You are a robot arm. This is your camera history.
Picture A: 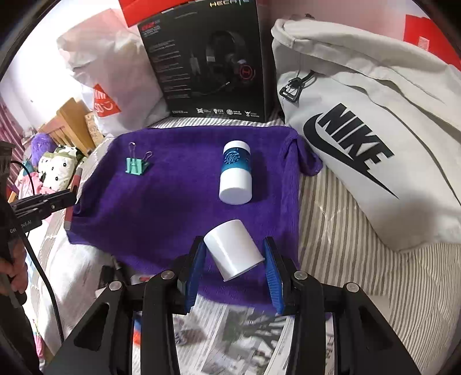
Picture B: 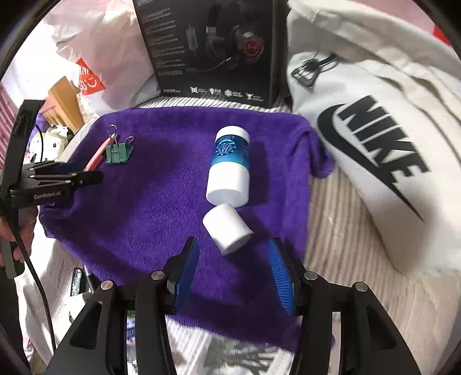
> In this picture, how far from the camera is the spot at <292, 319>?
11 cm
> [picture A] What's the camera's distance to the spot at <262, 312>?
14 cm
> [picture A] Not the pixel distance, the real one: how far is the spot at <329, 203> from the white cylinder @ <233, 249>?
15 cm
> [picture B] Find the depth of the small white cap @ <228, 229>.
13 cm
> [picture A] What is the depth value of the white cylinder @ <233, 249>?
10 cm
